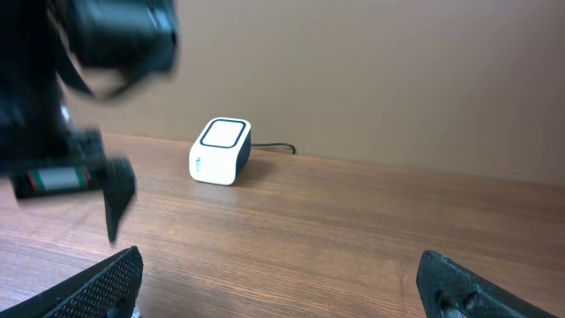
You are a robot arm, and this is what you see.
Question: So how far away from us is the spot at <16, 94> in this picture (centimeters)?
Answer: Roughly 15.4 centimeters.

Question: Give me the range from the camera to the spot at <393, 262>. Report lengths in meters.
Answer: Depth: 0.350 meters.

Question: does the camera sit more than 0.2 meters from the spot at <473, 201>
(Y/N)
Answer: Y

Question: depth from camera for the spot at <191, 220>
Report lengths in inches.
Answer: Somewhere near 16.4 inches.

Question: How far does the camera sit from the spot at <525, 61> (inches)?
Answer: That's 18.8 inches.

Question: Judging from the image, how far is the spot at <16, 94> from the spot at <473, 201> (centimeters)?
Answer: It's about 58.3 centimeters.

